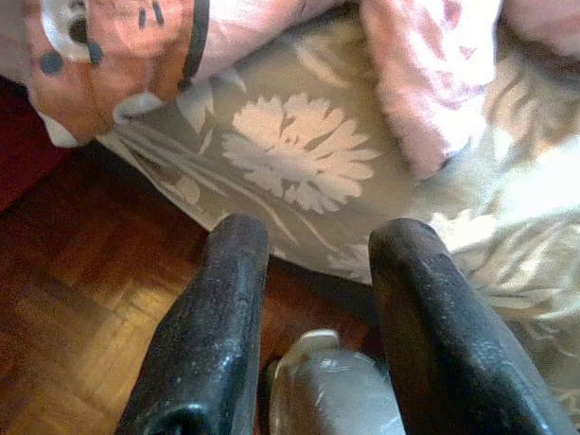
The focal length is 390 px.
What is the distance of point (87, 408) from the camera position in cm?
59.2

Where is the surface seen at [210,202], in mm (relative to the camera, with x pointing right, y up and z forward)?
(-87, 16, 419)

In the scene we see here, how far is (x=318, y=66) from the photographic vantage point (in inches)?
10.32

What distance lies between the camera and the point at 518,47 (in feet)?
0.875

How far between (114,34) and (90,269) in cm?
51.3

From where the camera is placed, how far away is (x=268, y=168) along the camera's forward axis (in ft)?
0.979

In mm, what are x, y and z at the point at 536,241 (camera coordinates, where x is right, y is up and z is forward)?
(179, -18, 272)

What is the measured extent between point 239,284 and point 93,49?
0.243 metres

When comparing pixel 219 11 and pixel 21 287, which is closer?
pixel 219 11

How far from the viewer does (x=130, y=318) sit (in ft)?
2.081

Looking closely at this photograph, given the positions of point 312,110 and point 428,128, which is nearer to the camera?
point 428,128

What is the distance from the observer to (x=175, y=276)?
658 mm

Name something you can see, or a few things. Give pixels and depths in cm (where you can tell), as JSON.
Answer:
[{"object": "floral sheet", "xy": [297, 159], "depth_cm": 28.7}, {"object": "quilt", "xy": [430, 55]}]

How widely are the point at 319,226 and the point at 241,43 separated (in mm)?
154

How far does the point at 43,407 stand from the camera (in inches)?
23.19

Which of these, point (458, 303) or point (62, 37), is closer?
point (458, 303)

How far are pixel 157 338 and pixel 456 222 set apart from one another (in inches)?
10.20

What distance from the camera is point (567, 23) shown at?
0.244 m
